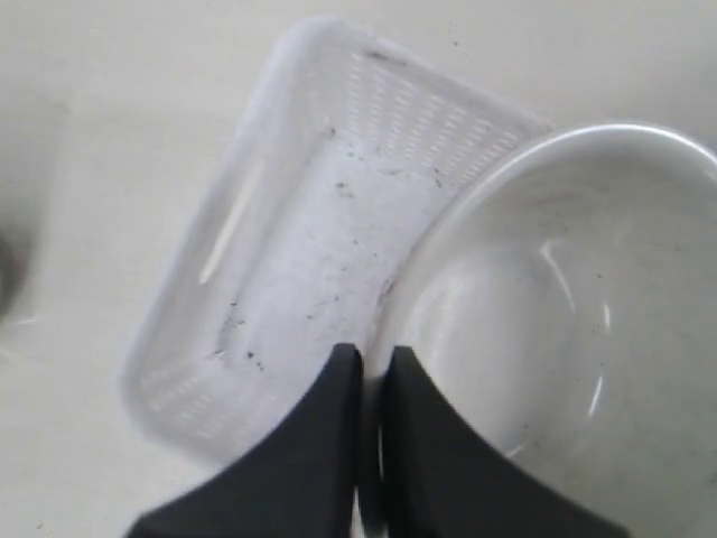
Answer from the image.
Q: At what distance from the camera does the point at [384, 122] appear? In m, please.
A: Roughly 0.275 metres from the viewpoint.
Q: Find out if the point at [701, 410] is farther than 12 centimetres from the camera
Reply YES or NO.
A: YES
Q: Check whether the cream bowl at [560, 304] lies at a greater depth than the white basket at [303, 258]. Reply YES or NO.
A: NO
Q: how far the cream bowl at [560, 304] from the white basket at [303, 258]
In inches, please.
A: Straight line: 5.2 inches.
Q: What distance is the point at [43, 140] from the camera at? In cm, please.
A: 26.7 centimetres from the camera.
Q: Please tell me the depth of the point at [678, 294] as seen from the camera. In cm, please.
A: Depth: 16.1 centimetres.
